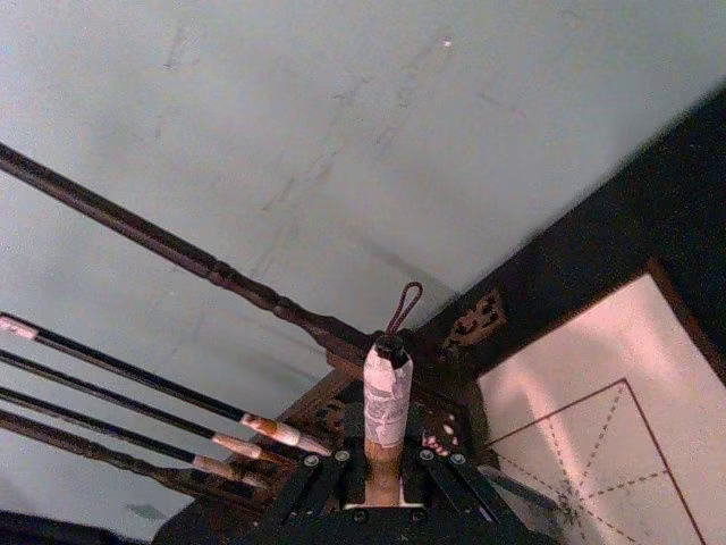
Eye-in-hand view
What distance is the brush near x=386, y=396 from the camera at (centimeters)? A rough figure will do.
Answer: 14 centimeters
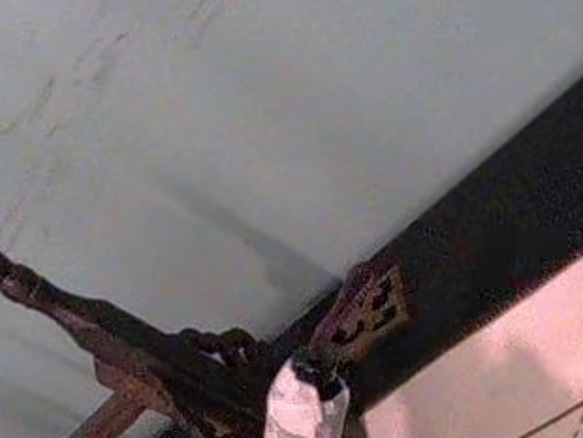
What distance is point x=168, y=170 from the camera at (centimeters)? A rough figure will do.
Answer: 36 centimeters
